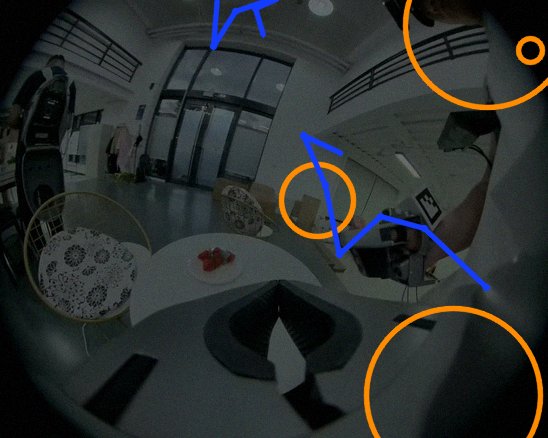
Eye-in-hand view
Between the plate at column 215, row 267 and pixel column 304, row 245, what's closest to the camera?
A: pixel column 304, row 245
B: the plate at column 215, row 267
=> B
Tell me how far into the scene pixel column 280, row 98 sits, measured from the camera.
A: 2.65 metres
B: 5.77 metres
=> A
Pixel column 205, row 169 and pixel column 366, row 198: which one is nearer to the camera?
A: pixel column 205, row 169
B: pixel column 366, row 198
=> A
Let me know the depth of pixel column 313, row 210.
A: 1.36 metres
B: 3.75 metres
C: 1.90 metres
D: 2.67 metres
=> B
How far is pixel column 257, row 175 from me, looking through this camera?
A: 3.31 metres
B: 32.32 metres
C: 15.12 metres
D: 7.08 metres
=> A
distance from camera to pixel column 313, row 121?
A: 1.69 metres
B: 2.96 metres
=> B
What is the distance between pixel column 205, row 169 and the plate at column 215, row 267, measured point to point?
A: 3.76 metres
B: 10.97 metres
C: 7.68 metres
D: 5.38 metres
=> A
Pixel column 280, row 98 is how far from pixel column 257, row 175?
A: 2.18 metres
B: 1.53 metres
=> A
